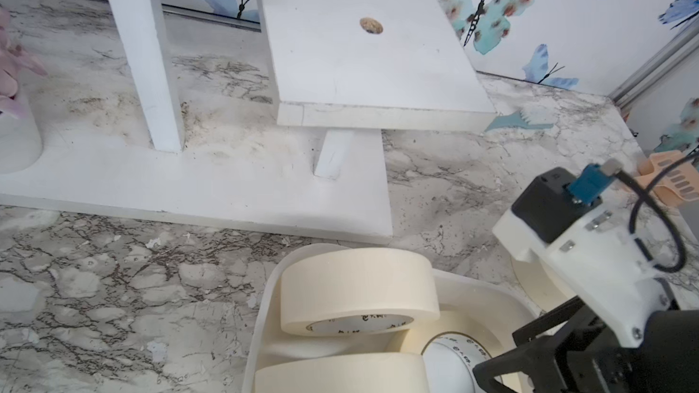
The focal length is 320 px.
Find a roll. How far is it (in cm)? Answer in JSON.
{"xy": [354, 291], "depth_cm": 19.3}
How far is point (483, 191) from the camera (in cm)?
41.9
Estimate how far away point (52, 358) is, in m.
0.237
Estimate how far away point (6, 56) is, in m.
0.209
